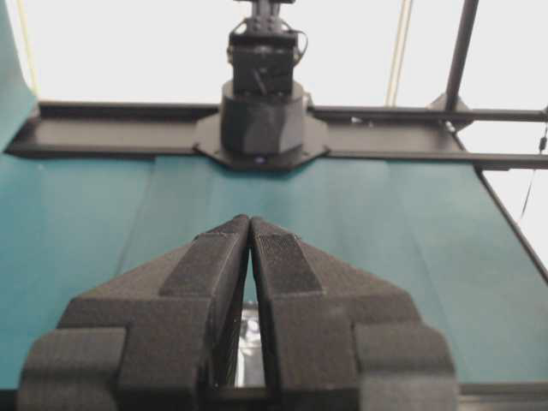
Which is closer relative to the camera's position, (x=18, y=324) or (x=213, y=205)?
(x=18, y=324)

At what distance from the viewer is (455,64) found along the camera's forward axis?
0.858 metres

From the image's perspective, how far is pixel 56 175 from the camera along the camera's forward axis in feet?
2.258

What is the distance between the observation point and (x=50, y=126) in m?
0.816

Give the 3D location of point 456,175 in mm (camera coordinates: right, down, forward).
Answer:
(251, -34, 711)

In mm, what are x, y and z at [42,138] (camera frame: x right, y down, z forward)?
(-318, -92, 780)

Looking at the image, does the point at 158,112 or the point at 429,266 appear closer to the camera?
the point at 429,266

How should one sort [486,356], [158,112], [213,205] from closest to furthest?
[486,356] → [213,205] → [158,112]

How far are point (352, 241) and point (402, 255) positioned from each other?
53 millimetres

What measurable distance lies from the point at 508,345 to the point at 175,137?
51.6cm

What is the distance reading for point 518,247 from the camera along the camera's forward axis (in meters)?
0.572

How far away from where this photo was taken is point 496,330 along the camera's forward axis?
1.529ft

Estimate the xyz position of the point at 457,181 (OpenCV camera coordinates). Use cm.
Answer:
(24.8, -2.7, 69.9)

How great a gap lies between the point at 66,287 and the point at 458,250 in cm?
39.0

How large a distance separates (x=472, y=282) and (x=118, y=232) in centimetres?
36.1

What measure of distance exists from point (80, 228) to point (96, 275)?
3.40 inches

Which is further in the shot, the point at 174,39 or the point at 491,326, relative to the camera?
the point at 174,39

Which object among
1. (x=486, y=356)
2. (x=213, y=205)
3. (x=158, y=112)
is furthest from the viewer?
(x=158, y=112)

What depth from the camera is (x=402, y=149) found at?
767mm

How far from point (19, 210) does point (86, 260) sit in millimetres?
141

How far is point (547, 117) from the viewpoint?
88.6cm

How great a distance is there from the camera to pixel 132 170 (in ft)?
2.307

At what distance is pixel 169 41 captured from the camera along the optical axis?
0.910 metres
